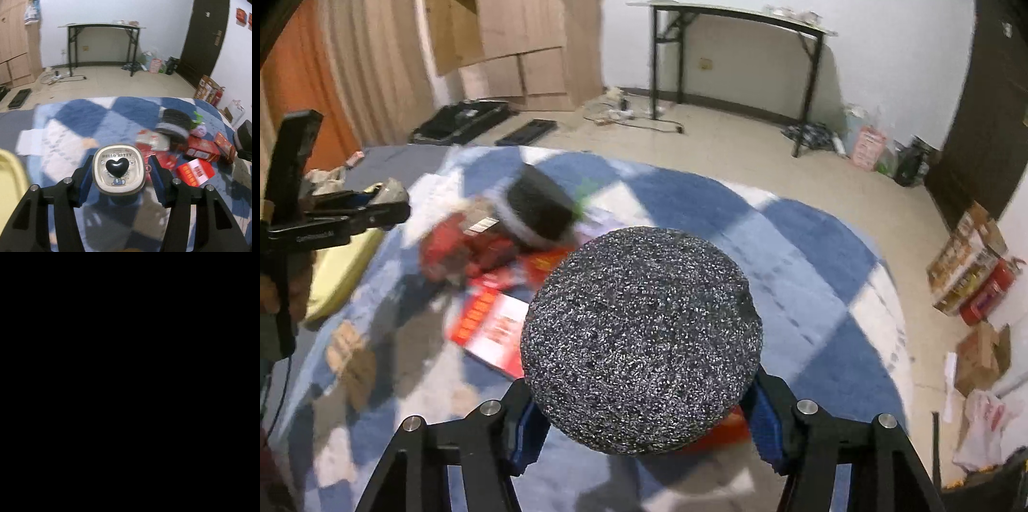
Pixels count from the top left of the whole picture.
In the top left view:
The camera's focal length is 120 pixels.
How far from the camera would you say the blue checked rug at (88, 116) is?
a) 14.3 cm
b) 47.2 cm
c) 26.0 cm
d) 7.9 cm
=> c
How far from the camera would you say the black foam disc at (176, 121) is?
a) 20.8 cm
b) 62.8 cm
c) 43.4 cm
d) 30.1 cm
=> a
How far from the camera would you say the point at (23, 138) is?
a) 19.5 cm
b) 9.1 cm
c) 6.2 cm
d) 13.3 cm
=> a
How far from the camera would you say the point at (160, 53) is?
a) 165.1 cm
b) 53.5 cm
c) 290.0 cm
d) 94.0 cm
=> a
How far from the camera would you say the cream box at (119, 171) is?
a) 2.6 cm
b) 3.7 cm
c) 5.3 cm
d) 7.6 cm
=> d
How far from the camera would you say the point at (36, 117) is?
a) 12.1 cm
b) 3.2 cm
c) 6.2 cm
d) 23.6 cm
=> d
